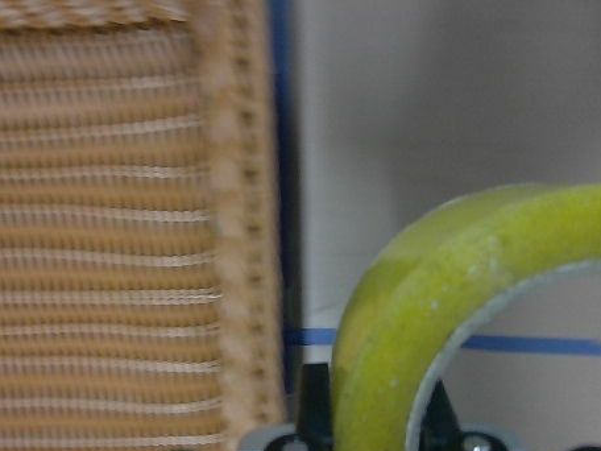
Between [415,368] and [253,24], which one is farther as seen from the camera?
[253,24]

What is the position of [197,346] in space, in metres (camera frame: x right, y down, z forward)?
(-0.055, 0.065, 0.330)

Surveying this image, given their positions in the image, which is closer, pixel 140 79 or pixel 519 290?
pixel 519 290

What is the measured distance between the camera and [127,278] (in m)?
0.321

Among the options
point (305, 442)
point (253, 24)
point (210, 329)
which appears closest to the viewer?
point (305, 442)

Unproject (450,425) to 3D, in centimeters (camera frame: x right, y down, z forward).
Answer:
(3.0, 4.0, 12.0)

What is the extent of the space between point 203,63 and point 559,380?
0.260 metres

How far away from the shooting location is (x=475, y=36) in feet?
1.004

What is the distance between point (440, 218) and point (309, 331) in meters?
0.204

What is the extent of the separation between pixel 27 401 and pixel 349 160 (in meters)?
0.219

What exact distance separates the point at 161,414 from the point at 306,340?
0.089 metres

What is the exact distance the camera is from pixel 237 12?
0.278 m

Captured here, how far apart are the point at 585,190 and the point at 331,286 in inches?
8.81

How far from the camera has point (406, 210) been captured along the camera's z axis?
327mm

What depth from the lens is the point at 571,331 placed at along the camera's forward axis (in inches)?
13.33

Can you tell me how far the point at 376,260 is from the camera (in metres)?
0.161

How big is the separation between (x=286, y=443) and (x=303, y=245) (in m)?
0.224

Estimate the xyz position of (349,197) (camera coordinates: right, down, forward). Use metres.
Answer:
(0.026, -0.015, 0.327)

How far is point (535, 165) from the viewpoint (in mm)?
319

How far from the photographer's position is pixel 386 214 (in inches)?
12.91

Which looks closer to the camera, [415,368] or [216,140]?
[415,368]

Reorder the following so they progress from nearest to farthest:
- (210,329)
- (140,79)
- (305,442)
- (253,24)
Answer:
(305,442), (253,24), (140,79), (210,329)

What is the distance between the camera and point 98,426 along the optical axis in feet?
1.112
